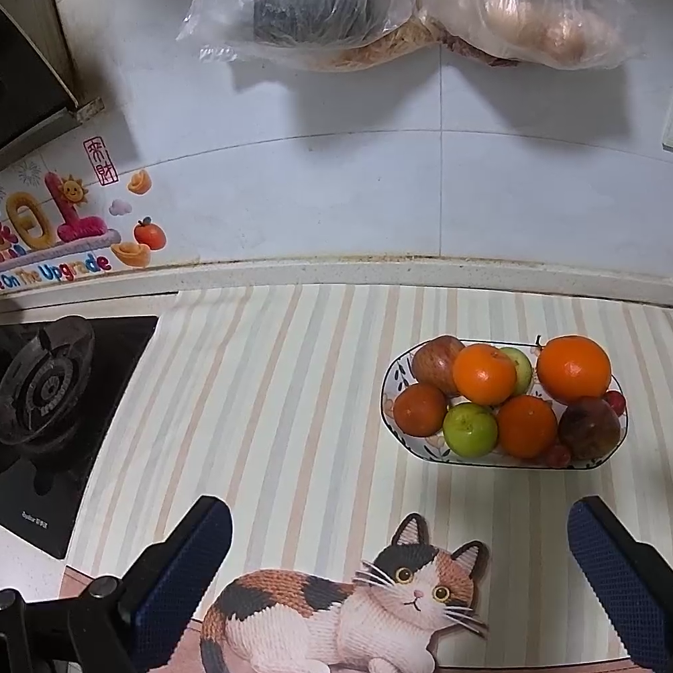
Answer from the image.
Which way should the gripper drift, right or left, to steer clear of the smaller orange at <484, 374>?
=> left
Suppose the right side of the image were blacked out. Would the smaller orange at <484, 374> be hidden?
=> yes
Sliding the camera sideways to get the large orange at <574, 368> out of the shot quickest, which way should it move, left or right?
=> left
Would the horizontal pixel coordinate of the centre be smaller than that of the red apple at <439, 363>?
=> yes
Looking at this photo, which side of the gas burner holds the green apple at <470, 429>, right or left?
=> right
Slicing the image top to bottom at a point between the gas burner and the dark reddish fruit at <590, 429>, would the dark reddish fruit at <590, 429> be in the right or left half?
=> right
